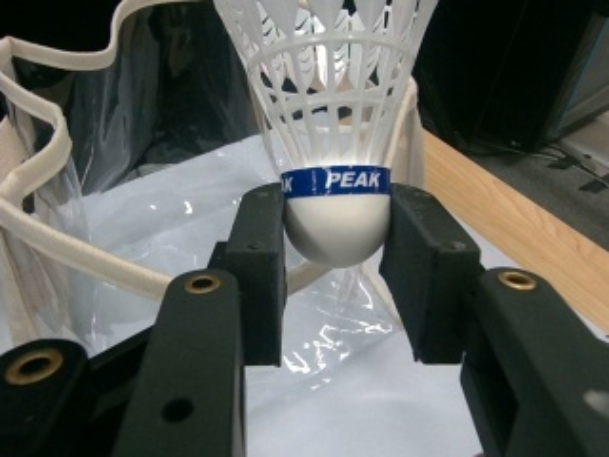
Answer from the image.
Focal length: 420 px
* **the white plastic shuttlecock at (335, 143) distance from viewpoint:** 10.0 centimetres
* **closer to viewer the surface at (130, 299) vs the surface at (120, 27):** the surface at (120, 27)
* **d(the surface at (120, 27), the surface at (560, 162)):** 168.7 centimetres
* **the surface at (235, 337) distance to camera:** 6.1 centimetres
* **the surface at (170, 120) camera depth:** 37.4 centimetres
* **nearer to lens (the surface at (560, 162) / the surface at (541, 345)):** the surface at (541, 345)
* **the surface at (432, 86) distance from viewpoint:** 149.1 centimetres
